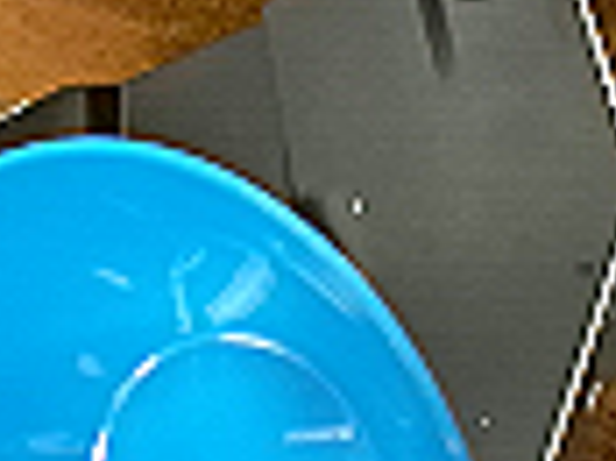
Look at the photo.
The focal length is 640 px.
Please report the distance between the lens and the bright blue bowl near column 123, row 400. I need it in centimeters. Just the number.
19.0

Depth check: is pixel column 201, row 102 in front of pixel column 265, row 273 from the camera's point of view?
Nope

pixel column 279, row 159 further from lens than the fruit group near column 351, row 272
Not found

